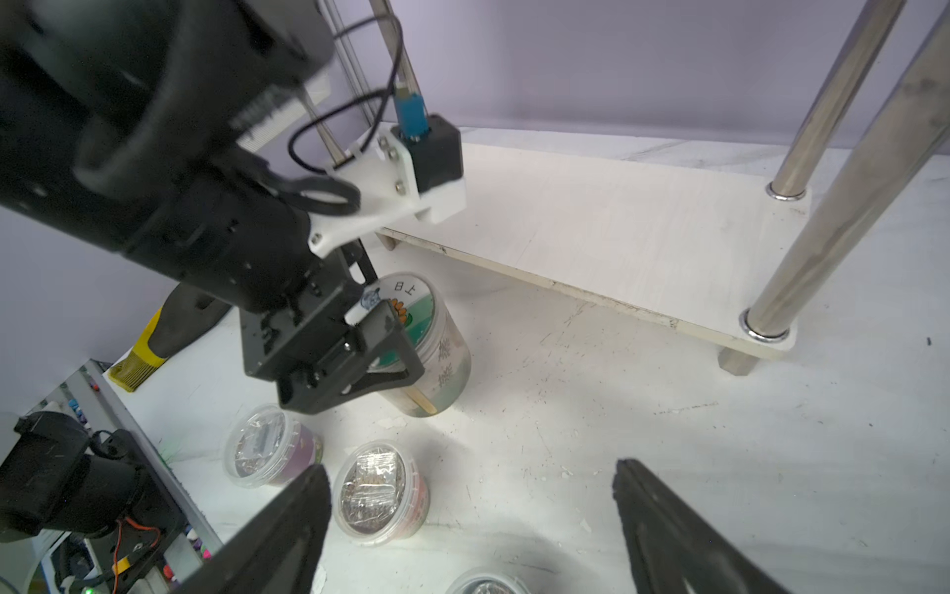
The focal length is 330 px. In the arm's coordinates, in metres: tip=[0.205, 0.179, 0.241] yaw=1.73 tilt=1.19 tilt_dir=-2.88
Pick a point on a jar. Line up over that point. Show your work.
Jar: at (438, 355)
Spot straight below the gripper: (542, 555)
Error right in the image ≈ -0.050 m
Error up in the image ≈ 0.101 m
Image right, in the arm's axes = (cos(yaw), sin(yaw)) = (cos(1.73), sin(1.73)) = (-0.159, 0.987)
Image up, in the arm's axes = (-sin(yaw), cos(yaw)) = (-0.987, -0.159)
Move = error right · image right + error up · image up = -0.050 · (-0.159, 0.987) + 0.101 · (-0.987, -0.159) = (-0.092, -0.065) m
Goal = tip + move = (0.205, 0.179) + (-0.092, -0.065) = (0.113, 0.114) m
Distance to move = √((-0.092)² + (-0.065)²) = 0.113 m
Lined up before the move (within 0.02 m)? 0.113 ≥ 0.02, so no
